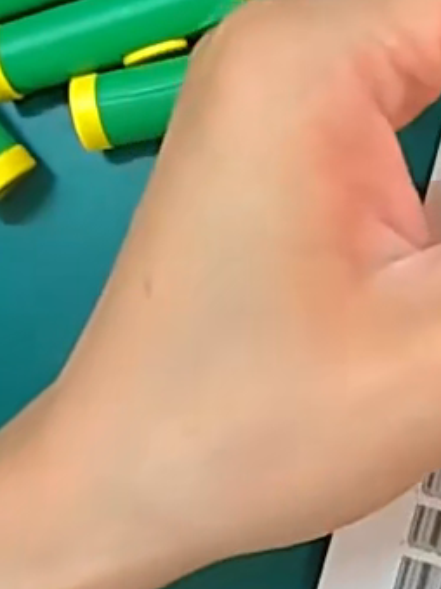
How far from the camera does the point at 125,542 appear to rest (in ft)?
0.487

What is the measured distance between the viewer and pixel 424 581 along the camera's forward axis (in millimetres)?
244

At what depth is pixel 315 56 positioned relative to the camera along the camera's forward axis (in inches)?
5.11

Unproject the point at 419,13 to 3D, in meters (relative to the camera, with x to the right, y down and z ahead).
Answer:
(0.028, -0.039, 0.130)

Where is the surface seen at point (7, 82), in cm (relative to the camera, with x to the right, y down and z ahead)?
(-5.3, -5.3, 24.2)

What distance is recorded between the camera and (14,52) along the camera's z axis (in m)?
0.240

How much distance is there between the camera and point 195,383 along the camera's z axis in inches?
5.37

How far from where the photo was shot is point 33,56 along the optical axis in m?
0.242

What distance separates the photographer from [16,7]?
244 mm

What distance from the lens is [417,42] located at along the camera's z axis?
0.131 meters

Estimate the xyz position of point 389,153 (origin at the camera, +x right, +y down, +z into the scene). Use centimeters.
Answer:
(2.4, -2.0, 13.6)

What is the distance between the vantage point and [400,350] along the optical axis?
0.129 metres
